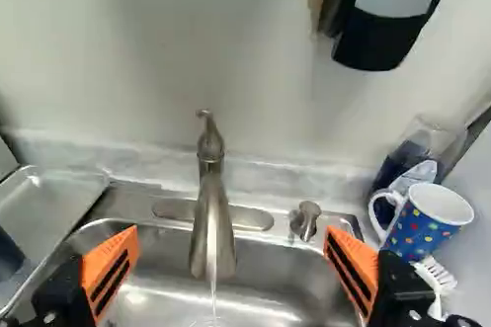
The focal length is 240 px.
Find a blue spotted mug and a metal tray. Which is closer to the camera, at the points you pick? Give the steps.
Blue spotted mug: pixel (419, 227), depth ≈ 35.7 cm
Metal tray: pixel (62, 203), depth ≈ 50.7 cm
Compare the depths: 35.7 < 50.7
Answer: blue spotted mug
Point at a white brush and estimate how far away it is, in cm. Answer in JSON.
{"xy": [439, 278], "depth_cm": 35.3}
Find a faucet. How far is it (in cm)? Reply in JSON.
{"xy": [211, 216], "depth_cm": 24.9}
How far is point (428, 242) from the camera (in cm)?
36.0
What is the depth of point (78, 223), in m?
0.468
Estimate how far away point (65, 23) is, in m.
0.400
